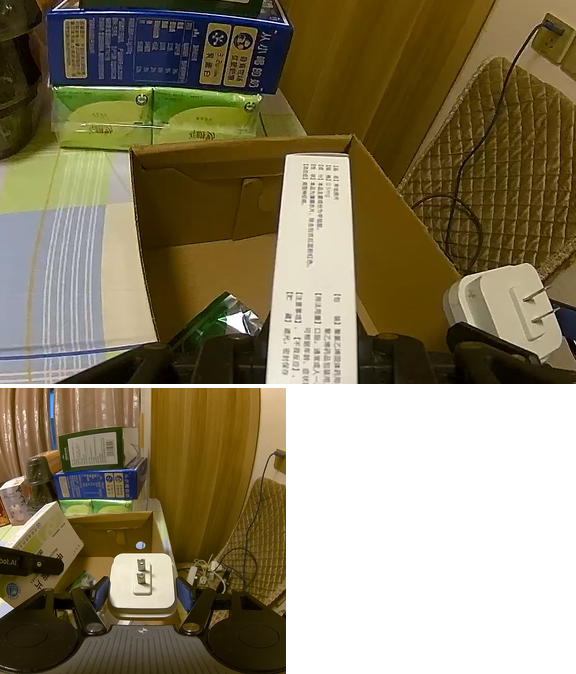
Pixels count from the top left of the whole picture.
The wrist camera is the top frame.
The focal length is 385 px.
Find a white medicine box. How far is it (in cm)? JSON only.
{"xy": [312, 280], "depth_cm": 10.9}
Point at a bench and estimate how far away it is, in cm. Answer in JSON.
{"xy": [15, 249], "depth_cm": 30.0}
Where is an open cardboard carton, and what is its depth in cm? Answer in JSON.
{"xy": [405, 229], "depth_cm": 31.3}
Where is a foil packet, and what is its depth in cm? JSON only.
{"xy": [226, 315], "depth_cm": 27.9}
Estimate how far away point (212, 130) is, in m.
0.431
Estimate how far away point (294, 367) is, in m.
0.094
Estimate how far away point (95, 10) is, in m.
0.297
